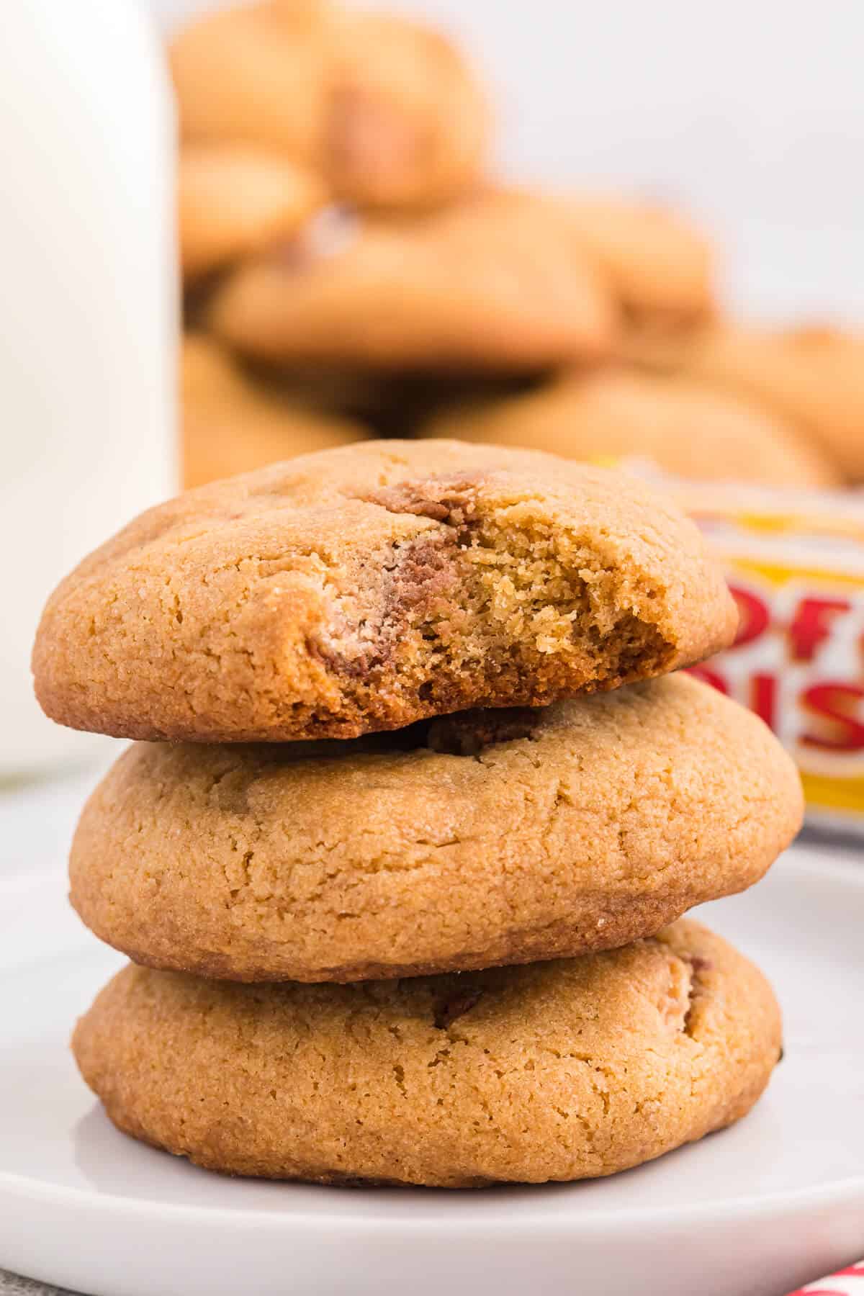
The stack of cookies at x=417, y=819 width? Use metres. No need to be exact.
Answer:
~0.07 metres.
Give me the longest visible dimension of the golden brown cookie at x=433, y=840. Use metres. No need to be exact.
Answer:
~0.07 metres.
Estimate how far from the lens the golden brown cookie at x=433, y=840 is. Use metres. No need to be exact.
Answer:
~0.21 metres.
Estimate the physical length of the bottom cookie at x=441, y=1065 from the picture. Use metres. No need to be exact.
Answer:
~0.07 metres.
